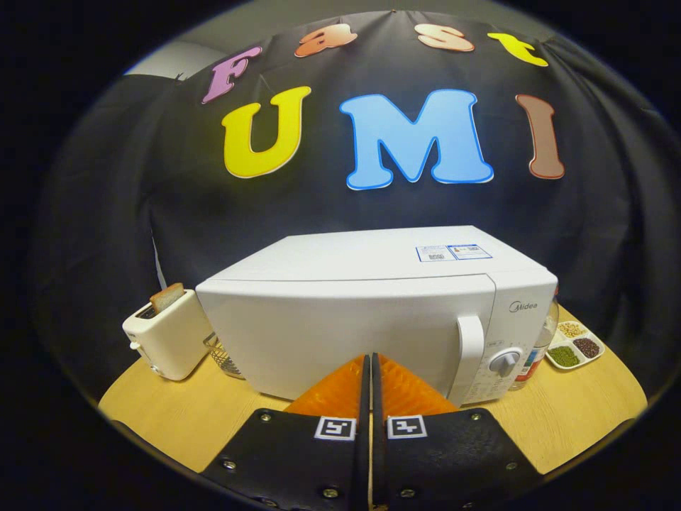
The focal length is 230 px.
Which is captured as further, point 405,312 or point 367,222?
point 367,222

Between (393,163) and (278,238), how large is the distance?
14.70 inches

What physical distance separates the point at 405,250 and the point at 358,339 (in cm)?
13.4

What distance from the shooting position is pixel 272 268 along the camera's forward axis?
0.878 ft

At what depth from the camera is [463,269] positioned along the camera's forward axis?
0.192m

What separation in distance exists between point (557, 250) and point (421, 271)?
54.1cm

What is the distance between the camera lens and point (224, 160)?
0.596 metres

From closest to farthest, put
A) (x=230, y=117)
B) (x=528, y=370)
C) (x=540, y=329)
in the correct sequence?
(x=540, y=329)
(x=528, y=370)
(x=230, y=117)

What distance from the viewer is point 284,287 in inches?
8.21

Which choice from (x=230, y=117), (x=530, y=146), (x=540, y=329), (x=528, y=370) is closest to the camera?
(x=540, y=329)

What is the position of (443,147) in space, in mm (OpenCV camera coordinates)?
(229, -295, 449)

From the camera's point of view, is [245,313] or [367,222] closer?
[245,313]

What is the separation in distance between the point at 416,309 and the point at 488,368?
0.129 m

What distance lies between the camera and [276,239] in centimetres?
62.9

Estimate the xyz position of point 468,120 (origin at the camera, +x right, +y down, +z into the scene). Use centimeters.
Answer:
(28.9, -38.3, 40.5)

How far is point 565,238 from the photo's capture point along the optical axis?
1.308 ft

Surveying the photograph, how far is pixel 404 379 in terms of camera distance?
10.3 centimetres

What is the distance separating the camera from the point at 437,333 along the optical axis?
0.177m

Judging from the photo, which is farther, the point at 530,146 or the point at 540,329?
the point at 530,146

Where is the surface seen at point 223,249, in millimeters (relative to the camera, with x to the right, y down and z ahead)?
(-370, -25, 669)

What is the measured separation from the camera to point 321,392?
9.4 centimetres

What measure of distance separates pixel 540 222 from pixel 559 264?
0.155 metres

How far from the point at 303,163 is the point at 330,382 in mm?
578
